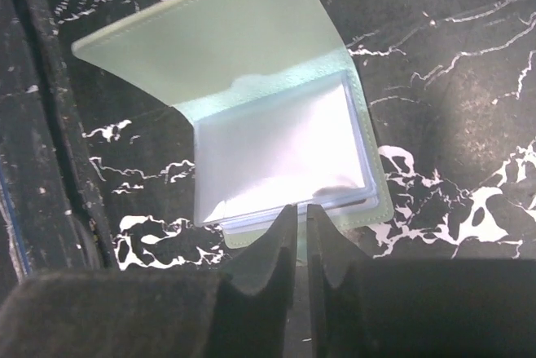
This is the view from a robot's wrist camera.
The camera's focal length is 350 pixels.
> How far must the jaws travel forward to reach the level of the sage-green card holder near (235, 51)?
5.8 centimetres
> State the lateral offset of the sage-green card holder with respect to the gripper tips.
left 2.9 centimetres
